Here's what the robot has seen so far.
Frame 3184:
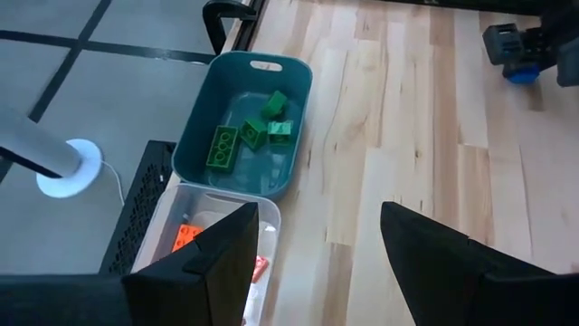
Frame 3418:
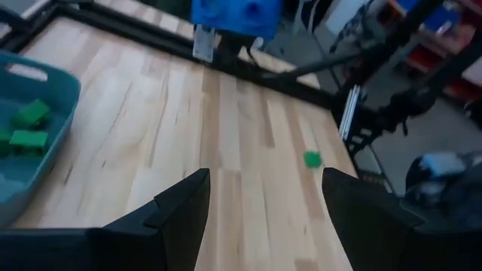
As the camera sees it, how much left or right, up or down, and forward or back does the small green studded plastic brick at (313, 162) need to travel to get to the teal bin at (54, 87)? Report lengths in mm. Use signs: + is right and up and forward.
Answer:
-422, 125, -211
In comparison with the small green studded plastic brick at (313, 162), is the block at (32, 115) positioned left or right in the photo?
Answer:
left
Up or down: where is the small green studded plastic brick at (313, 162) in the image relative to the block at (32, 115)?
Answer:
down
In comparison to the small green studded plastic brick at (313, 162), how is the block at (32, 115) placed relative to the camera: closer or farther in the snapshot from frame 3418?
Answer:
closer
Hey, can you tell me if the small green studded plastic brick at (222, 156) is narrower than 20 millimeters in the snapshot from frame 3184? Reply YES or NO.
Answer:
NO
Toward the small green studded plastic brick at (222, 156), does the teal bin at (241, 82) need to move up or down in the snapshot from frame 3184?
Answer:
down
